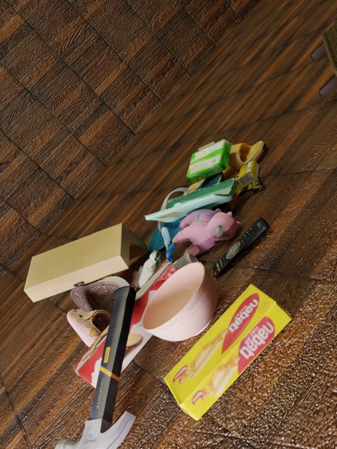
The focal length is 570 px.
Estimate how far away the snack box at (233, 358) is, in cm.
84.1
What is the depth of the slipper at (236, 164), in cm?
145.8
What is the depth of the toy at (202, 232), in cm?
122.3
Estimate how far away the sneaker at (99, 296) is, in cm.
138.4
